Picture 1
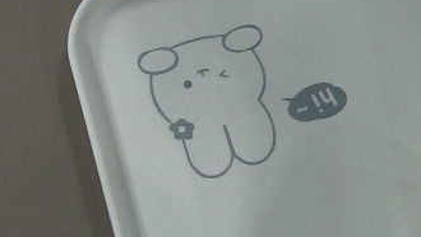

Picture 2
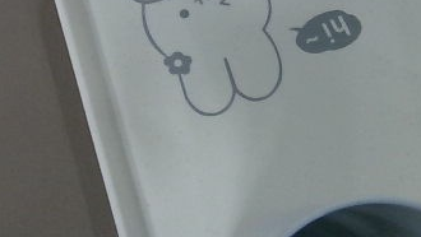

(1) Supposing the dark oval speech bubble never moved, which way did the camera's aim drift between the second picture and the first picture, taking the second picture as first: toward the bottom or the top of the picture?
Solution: the top
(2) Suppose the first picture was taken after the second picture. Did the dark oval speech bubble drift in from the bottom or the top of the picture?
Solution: the top
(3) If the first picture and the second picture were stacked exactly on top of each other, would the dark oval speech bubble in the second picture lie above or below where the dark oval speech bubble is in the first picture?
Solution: above
